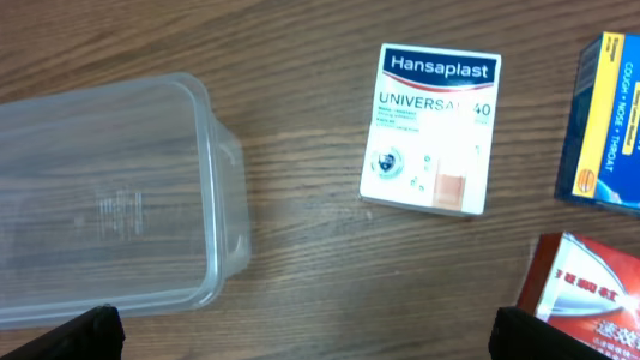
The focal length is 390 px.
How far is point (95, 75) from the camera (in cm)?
34.6
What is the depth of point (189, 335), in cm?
30.4
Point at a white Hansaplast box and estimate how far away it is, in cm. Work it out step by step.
Pixel: (433, 112)
Edge pixels: (420, 209), (439, 48)
Size in the image = √((439 - 420)² + (209 - 48)²) = 162 px
Real size ≈ 11.0 cm
Distance = focal length × real size / size in the image = 390 × 11.0 / 162 = 26.5 cm
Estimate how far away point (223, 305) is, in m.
0.302
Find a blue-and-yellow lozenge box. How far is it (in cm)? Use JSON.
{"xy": [622, 172], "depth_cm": 24.2}
